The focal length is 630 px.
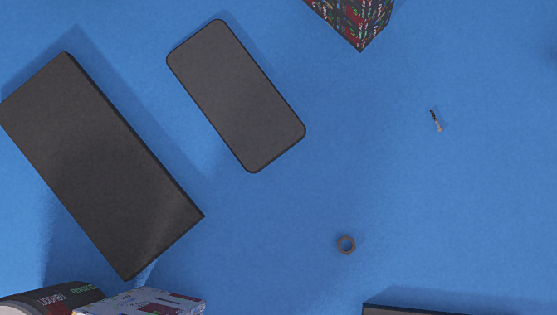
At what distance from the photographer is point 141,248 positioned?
562mm

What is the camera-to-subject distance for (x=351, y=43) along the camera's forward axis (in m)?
0.579

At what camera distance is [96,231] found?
56.7 centimetres

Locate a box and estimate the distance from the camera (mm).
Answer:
(97, 166), 573 mm

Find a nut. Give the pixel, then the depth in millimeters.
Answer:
(344, 251), 559 millimeters

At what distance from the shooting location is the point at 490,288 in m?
0.553

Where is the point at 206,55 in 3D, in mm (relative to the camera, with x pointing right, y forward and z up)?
(-68, 589, 96)

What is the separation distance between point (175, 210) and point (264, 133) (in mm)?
106

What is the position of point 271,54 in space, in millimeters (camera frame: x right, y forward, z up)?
(-7, 592, 98)

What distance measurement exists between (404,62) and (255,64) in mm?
140

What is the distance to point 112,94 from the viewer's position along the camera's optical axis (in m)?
0.602

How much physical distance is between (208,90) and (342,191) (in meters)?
0.155

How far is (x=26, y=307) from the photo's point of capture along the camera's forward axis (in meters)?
0.457

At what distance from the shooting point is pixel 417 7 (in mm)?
584

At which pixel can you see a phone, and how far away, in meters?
[236, 96], 0.582 meters

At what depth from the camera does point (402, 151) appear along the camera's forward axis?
57.2cm
